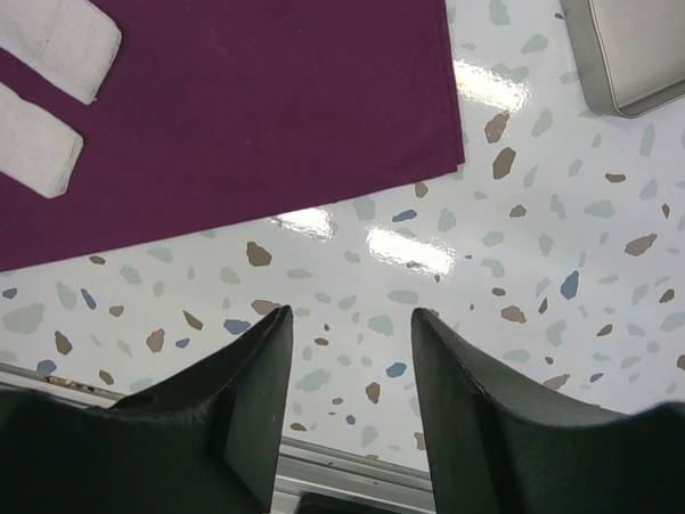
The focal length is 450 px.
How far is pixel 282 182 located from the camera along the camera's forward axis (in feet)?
0.93

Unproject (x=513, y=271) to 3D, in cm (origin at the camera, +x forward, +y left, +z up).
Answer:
(30.7, -11.9, -1.0)

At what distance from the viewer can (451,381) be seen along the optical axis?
0.09 m

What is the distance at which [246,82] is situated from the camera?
26.2 centimetres

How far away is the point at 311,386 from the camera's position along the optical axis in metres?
0.34

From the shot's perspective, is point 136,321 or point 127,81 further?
point 136,321

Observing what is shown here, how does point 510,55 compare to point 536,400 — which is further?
point 510,55

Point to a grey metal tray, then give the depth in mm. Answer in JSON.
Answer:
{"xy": [637, 41], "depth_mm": 256}

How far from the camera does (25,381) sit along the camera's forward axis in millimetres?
336

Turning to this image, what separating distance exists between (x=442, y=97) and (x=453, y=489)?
0.23 meters

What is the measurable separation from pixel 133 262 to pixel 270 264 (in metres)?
0.09

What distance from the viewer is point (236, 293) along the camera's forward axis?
1.022 ft

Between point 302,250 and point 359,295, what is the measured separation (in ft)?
0.17

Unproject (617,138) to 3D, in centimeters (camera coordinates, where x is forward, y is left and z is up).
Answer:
(27.6, -17.3, 7.5)

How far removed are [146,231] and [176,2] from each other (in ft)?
0.45

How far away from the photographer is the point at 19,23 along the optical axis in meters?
0.25

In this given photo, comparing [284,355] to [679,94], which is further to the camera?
[679,94]

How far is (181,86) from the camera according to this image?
10.32 inches
